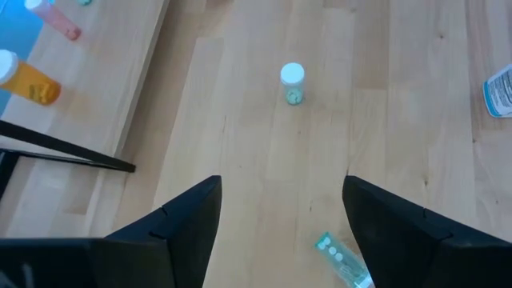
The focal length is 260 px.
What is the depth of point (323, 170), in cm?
31.6
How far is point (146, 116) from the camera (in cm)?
37.9
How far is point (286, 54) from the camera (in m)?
0.371
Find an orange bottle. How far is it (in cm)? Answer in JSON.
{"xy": [24, 80], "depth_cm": 31.8}
